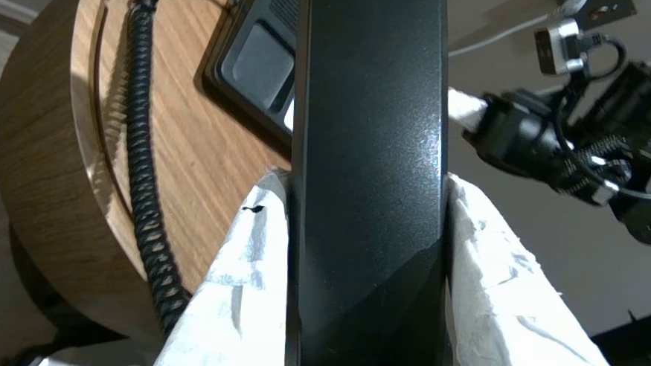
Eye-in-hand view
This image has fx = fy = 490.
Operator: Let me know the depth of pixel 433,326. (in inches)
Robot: 3.7 in
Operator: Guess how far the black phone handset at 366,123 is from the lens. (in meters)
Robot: 0.098 m
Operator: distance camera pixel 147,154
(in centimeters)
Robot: 29.9 cm
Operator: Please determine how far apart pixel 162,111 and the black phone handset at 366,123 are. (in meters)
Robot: 0.273 m
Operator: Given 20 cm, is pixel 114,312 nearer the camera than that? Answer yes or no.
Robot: No
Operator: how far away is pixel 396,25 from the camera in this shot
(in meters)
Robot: 0.101 m
